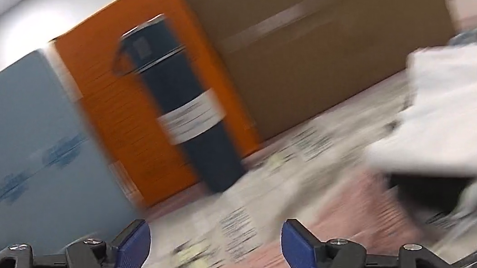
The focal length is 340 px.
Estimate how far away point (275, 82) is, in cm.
49.3
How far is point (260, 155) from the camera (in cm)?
47.5
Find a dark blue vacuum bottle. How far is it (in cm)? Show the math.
Position in the image: (193, 124)
Endpoints: (160, 122), (208, 90)
Size in pixels = sqrt((208 - 160)**2 + (122 - 90)**2) = 58 px
Physical size ~ 7.4 cm
Distance = focal length * physical size / size in pixels = 340 * 7.4 / 58 = 43.4 cm
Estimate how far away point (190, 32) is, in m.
0.454
